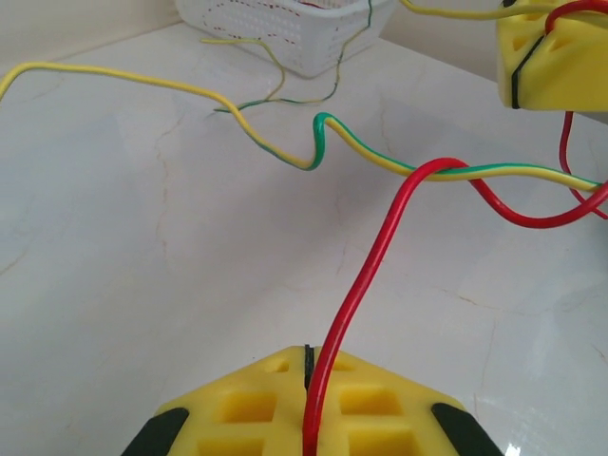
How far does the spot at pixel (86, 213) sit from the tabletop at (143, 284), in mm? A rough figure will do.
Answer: 99
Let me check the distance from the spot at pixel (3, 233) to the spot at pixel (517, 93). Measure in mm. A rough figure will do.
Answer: 373
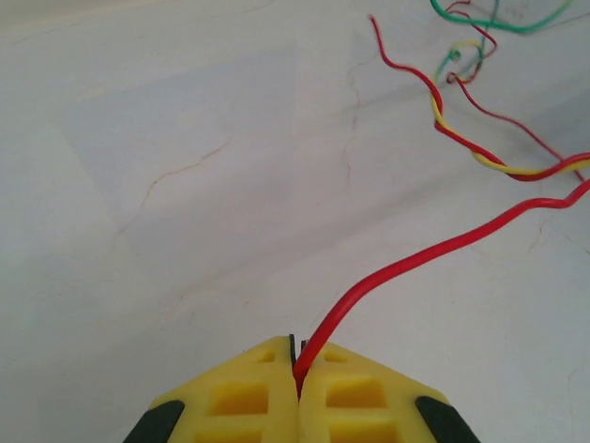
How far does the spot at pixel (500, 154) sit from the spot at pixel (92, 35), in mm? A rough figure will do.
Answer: 451
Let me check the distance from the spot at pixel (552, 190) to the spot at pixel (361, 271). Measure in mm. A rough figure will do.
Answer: 185
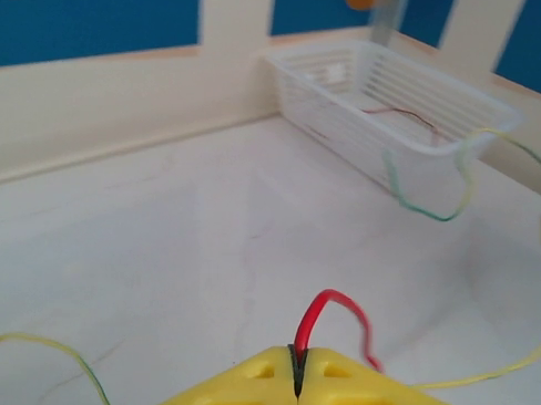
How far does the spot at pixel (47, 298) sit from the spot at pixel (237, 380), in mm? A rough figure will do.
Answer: 396
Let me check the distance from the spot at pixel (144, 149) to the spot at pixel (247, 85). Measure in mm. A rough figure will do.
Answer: 210
